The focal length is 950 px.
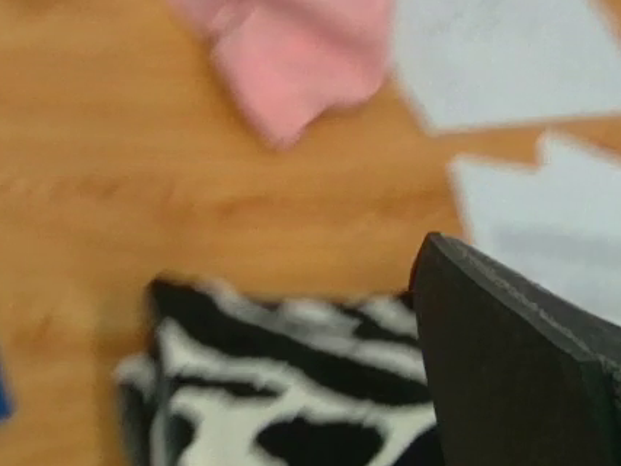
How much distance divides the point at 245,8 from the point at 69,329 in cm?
27.6

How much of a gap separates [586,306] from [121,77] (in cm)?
39.0

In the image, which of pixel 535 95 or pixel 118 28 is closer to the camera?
pixel 118 28

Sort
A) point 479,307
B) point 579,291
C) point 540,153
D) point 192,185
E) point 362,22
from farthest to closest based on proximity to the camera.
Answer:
point 540,153, point 579,291, point 362,22, point 192,185, point 479,307

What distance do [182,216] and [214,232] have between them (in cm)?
2.4

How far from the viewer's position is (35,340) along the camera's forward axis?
54.7 centimetres

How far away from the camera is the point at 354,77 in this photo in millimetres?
720

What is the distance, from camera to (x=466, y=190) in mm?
762

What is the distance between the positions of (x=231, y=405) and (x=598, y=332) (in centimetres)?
43.2

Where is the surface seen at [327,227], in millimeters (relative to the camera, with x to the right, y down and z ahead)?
(10, -5, 684)

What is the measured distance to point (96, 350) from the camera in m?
0.56

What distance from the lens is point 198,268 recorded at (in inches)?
24.43

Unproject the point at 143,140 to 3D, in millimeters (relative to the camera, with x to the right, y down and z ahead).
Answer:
(-117, -64, 647)

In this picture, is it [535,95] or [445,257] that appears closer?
[445,257]

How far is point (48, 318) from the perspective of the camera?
55.7 centimetres

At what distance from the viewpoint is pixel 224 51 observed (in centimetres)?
68.5

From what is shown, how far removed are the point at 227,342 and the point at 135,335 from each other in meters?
0.06

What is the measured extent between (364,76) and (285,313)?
0.22 meters

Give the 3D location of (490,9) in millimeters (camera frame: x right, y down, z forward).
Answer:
(162, -205, 884)

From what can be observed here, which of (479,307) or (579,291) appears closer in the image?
(479,307)

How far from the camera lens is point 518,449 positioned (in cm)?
11.4

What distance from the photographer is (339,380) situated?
1.897ft

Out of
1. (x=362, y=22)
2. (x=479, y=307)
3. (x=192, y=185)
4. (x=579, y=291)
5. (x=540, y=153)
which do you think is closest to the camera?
(x=479, y=307)
